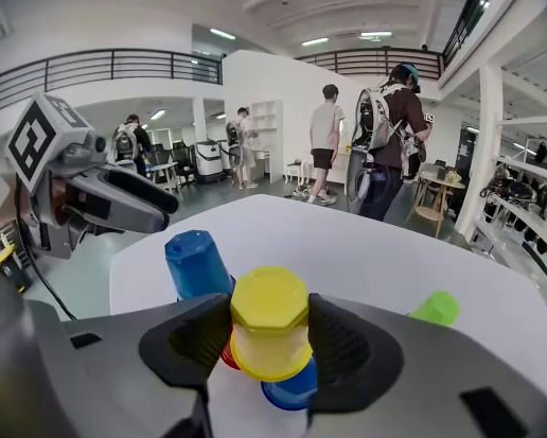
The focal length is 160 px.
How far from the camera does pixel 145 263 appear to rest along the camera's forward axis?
13.00 inches

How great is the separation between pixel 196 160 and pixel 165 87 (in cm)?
212.0

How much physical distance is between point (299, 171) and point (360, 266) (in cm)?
336.6

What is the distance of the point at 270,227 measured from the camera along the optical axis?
0.480 metres

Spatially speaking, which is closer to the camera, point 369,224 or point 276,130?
point 369,224

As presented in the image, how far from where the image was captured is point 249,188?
3510 mm

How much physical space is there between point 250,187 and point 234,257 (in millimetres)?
3319

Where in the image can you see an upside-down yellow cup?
[268, 333]

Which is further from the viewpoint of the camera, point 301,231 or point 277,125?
point 277,125

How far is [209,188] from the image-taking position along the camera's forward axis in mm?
3680

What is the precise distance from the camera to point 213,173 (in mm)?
3978

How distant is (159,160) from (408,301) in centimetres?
378.0

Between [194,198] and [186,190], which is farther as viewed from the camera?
[186,190]

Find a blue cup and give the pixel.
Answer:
[296,389]

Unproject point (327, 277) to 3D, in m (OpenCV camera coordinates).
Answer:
(0.106, 0.116, 0.302)

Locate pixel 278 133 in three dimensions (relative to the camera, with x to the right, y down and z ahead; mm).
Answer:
(120, -2061, 3571)

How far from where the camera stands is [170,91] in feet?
9.742

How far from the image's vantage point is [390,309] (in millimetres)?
221

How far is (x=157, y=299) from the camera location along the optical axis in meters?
0.246
